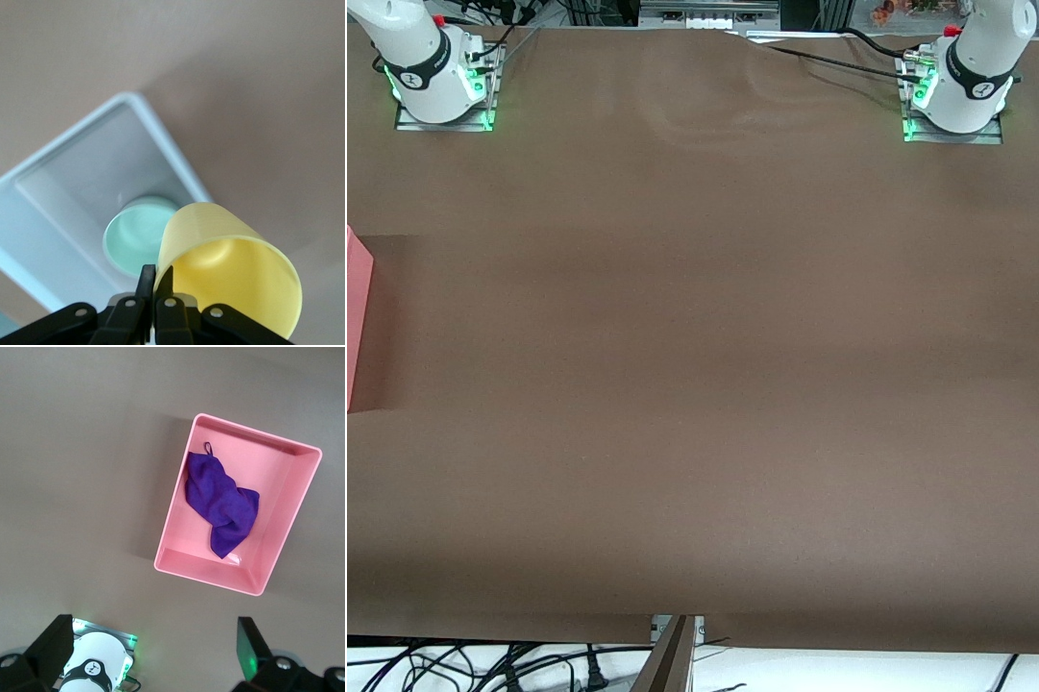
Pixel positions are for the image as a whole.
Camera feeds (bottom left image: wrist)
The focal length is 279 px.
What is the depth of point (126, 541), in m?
0.676
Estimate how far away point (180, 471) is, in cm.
52.0
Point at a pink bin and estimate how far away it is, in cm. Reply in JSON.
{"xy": [282, 527], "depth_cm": 56.6}
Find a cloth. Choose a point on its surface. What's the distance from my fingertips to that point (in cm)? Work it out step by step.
Where the fingertips would meet: at (158, 622), depth ≈ 16.4 cm
Cloth: at (222, 500), depth ≈ 59.2 cm
Ahead = object depth − fingertip depth = 59.2 − 16.4 = 42.8 cm
Right of the fingertips ≈ 10.8 cm
Down from the fingertips ≈ -10.1 cm
Total distance = √(ahead² + right² + down²) = √(42.8² + 10.8² + (-10.1)²) = 45.3 cm
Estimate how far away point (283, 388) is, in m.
0.558
